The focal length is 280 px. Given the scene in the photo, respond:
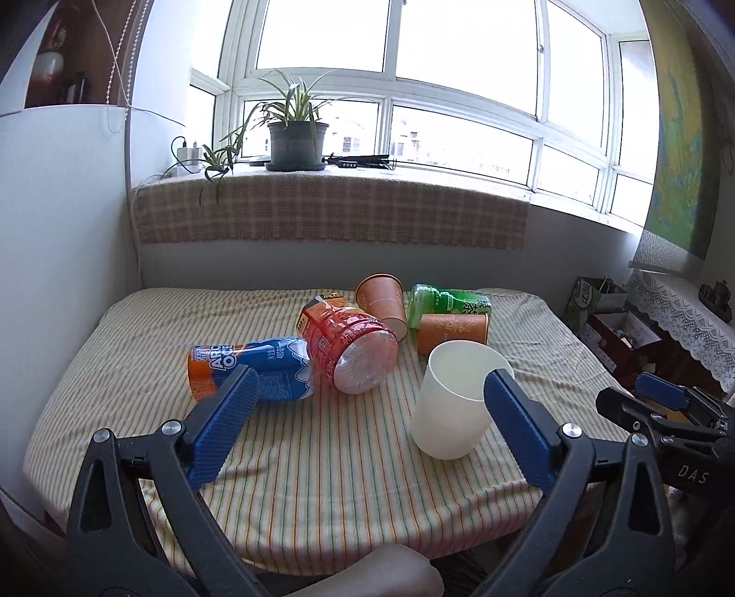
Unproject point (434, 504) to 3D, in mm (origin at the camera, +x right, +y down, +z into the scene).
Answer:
(54, 177, 179)

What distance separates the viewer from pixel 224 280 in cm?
55.5

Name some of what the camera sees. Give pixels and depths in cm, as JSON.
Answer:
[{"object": "plant", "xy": [294, 133], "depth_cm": 53.1}, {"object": "blue bottle", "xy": [280, 365], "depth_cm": 24.1}, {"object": "green bottle", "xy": [450, 301], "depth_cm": 38.1}, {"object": "red bottle", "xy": [347, 349], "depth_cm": 25.1}, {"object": "cup", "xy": [462, 400], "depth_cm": 18.0}, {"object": "striped table", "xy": [322, 469], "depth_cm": 20.6}]

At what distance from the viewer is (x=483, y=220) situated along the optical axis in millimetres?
581

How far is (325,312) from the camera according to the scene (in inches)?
11.63

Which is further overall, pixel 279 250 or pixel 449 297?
pixel 279 250

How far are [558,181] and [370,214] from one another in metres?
1.50

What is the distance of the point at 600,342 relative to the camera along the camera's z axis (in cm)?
56.7

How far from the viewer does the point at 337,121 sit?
111.8cm

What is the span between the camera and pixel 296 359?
0.25 meters

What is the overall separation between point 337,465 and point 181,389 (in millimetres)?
193

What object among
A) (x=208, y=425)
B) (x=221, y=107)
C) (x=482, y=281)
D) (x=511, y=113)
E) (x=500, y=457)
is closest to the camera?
(x=208, y=425)

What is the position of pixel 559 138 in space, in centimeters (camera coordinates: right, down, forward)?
(110.9, -88.0, 118.9)

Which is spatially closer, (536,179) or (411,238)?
(411,238)

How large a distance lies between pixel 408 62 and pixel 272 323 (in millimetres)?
1311

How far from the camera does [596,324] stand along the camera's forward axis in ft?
1.93

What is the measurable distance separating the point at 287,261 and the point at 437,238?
1.042ft

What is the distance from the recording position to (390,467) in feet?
0.70
